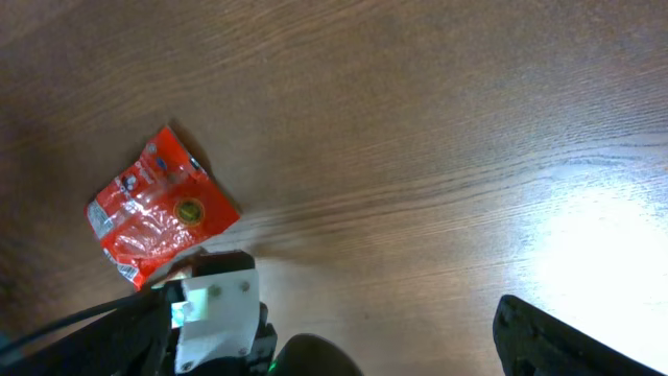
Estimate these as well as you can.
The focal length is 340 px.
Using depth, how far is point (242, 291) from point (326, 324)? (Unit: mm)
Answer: 170 millimeters
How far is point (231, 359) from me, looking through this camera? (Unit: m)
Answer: 0.248 meters
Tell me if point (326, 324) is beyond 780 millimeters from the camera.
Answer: no
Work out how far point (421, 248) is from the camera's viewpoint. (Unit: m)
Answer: 0.326 meters
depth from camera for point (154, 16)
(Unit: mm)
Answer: 299 millimeters
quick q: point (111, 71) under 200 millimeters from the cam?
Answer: no
